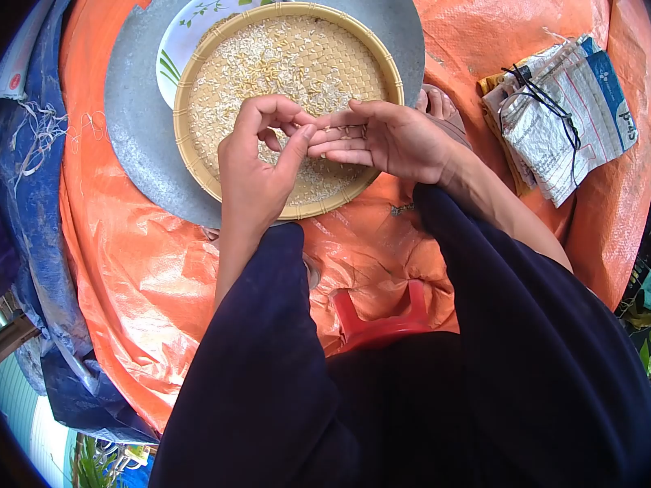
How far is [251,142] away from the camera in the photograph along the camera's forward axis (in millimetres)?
176

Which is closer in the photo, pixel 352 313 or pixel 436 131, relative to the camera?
pixel 436 131

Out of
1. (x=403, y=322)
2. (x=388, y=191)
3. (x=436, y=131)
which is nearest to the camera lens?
(x=436, y=131)

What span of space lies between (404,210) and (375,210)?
57 millimetres

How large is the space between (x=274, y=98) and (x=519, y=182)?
48.7 centimetres

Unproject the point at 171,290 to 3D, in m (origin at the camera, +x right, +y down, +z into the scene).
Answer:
(-0.352, 0.108, 0.486)

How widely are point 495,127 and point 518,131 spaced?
0.11 m

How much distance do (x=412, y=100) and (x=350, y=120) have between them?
10.5cm

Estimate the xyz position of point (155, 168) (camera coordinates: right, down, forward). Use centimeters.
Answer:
(-28.2, -11.9, 32.6)

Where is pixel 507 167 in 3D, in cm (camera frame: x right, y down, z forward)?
(35.8, -15.1, 38.2)

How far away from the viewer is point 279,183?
0.675 ft

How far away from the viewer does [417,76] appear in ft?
0.84

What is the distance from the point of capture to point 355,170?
0.32 m

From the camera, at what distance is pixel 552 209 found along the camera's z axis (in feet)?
1.29

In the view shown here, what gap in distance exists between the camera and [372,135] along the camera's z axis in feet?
0.85

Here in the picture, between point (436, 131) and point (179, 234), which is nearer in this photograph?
point (436, 131)

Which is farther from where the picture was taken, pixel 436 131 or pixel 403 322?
pixel 403 322

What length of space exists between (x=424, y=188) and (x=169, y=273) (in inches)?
19.17

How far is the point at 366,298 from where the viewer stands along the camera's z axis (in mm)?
535

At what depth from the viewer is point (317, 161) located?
1.004 ft

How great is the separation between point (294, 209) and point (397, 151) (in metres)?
0.16

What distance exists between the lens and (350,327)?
0.47 metres

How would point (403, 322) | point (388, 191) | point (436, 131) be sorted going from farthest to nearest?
point (403, 322) → point (388, 191) → point (436, 131)
